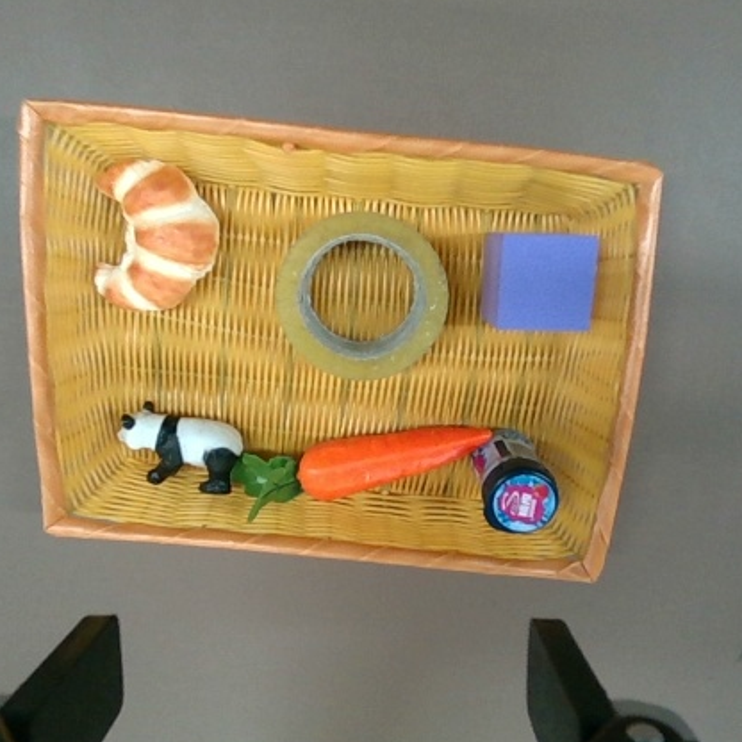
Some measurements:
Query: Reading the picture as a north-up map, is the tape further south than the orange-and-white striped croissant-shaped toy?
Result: Yes
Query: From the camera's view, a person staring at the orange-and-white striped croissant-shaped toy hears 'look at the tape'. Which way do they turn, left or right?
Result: Right
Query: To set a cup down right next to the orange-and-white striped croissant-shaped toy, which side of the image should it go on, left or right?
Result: Left
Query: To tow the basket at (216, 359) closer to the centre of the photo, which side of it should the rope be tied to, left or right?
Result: Right
